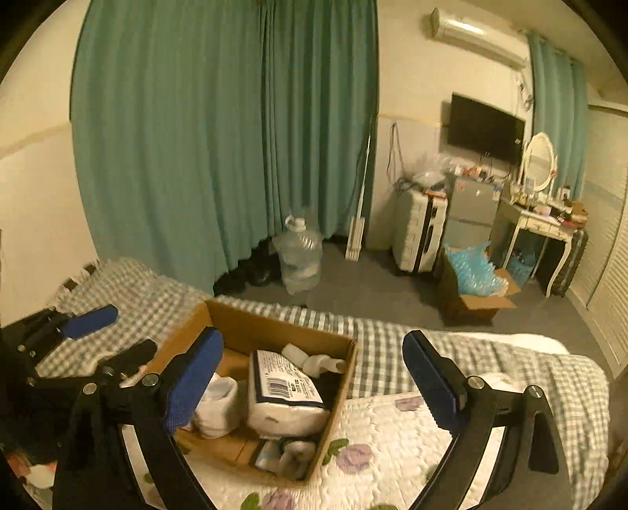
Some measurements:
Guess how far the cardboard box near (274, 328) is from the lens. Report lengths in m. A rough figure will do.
0.30 m
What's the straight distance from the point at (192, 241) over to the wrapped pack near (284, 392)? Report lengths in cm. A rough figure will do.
116 cm
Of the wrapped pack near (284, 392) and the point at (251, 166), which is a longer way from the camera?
The point at (251, 166)
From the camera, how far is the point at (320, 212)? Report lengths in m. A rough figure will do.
2.07 m
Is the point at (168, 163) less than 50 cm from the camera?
No
